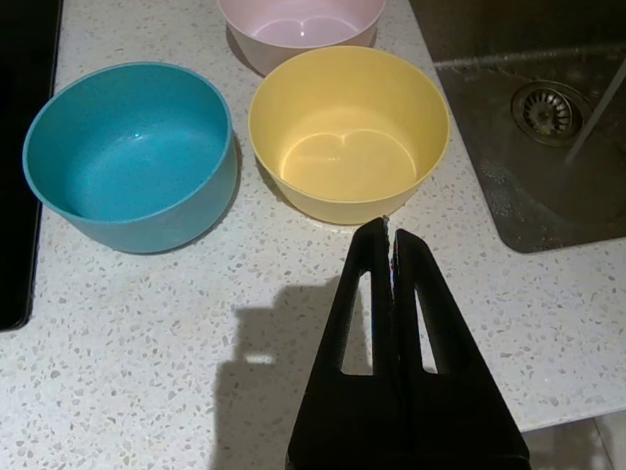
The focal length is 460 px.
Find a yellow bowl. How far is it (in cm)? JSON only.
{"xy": [347, 113], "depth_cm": 31.6}
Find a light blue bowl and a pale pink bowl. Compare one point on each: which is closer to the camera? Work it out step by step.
Light blue bowl: at (130, 150), depth ≈ 30.0 cm
Pale pink bowl: at (281, 25), depth ≈ 36.9 cm
Depths: 30.0 < 36.9
Closer to the camera: light blue bowl
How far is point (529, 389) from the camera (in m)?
0.242
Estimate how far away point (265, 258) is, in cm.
27.4
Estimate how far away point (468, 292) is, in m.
0.267
